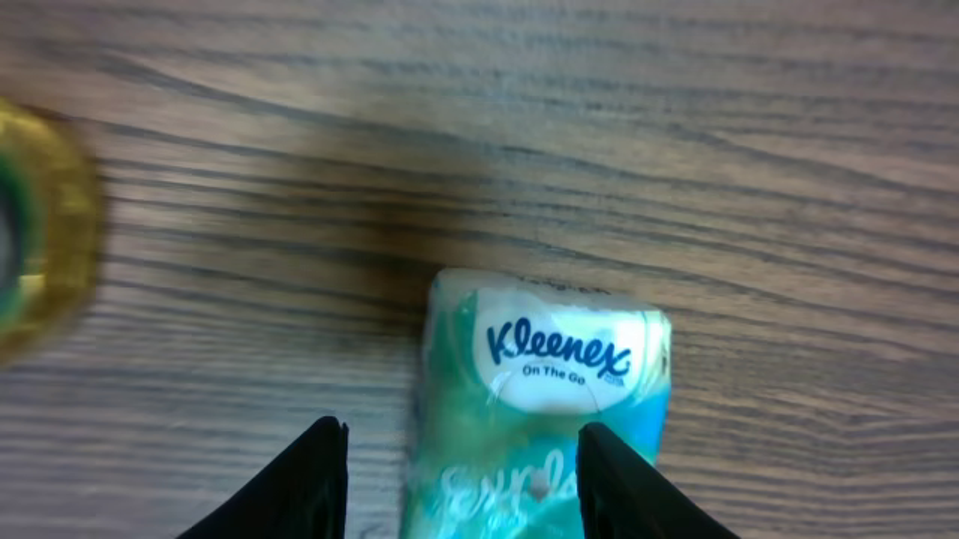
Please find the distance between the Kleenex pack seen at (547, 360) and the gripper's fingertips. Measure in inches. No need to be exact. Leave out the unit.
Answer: 1
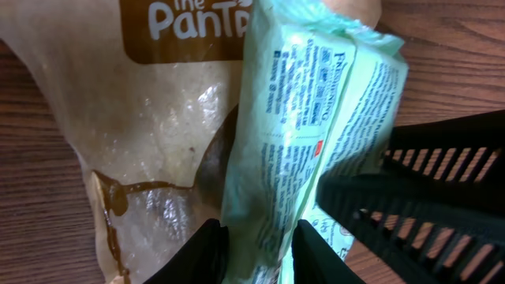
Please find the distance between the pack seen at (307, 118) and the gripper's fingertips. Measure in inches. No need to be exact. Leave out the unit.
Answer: 2
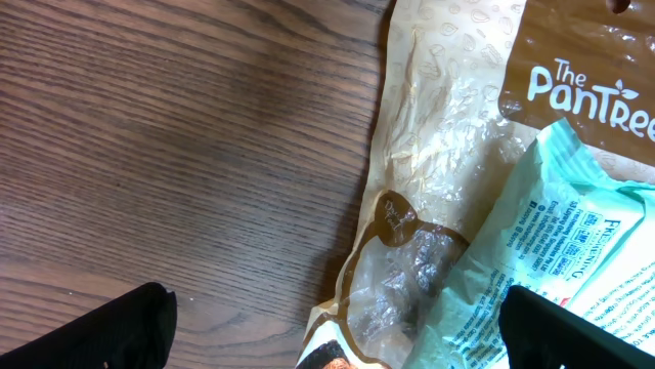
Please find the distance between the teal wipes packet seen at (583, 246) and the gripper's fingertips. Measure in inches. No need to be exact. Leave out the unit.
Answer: 3
